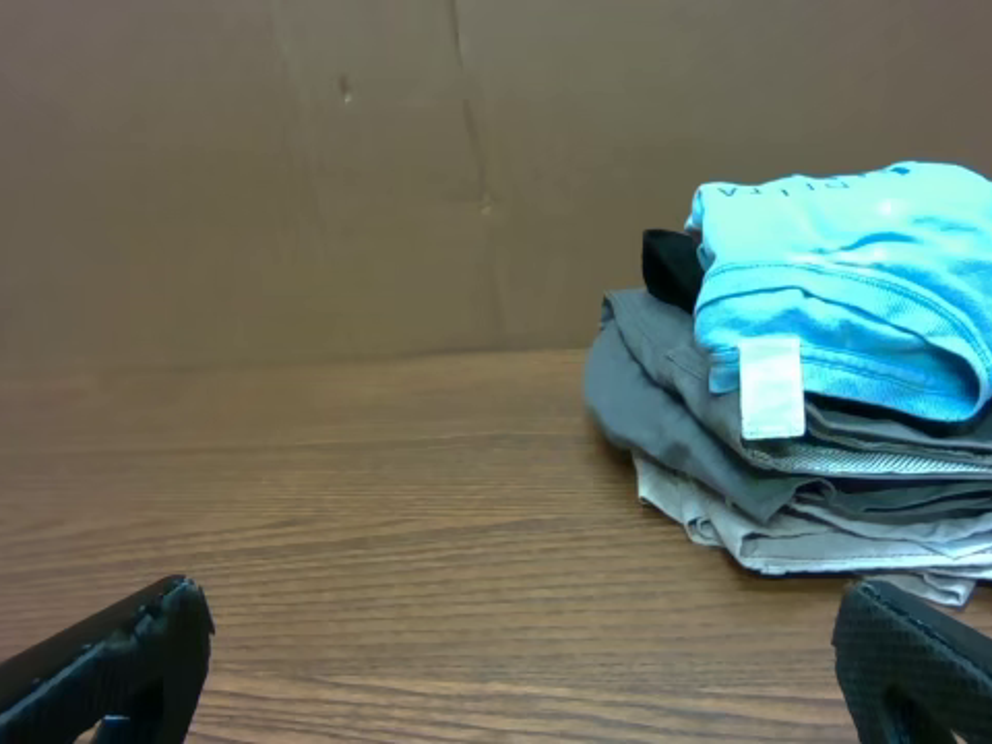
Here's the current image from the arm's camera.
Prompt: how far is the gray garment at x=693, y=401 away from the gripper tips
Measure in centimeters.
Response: 28.1

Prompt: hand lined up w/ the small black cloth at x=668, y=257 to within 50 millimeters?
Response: nope

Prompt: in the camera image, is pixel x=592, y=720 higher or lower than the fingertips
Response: lower

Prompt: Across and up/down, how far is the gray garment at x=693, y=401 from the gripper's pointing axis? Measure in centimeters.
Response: right by 9.0 / down by 9.4

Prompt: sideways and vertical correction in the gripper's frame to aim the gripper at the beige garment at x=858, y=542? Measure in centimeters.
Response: right by 16.3 / down by 14.1

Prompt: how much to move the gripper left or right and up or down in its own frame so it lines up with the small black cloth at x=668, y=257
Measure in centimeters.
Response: right by 9.7 / down by 4.9

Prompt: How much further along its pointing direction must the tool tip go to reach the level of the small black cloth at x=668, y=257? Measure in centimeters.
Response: 37.5

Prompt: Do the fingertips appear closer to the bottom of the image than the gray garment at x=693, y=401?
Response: yep

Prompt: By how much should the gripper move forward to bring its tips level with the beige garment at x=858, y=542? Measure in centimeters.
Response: 19.0

